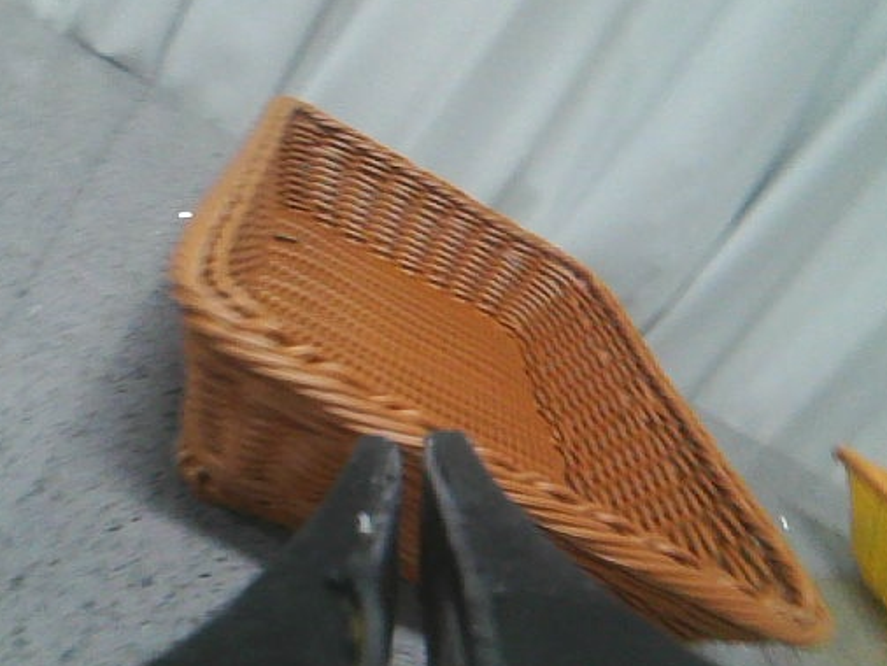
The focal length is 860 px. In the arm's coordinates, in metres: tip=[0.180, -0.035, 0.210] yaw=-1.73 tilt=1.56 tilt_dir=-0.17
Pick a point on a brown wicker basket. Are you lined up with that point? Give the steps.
Brown wicker basket: at (360, 300)
Spot straight below the gripper: below the image
Offset right in the image ~ 0.038 m
Offset up in the image ~ 0.329 m
Image right, in the arm's axes = (cos(yaw), sin(yaw)) = (cos(-1.73), sin(-1.73)) = (-0.159, -0.987)
Image up, in the arm's axes = (-sin(yaw), cos(yaw)) = (0.987, -0.159)
Move = offset right * image right + offset up * image up = 0.038 * (-0.159, -0.987) + 0.329 * (0.987, -0.159) = (0.319, -0.090) m
Target = tip + move = (0.180, -0.035) + (0.319, -0.090) = (0.499, -0.125) m
Length of the move = sqrt(0.319**2 + (-0.090)**2) = 0.331 m
Lined up (within 0.02 m)? 0.331 >= 0.02, so no
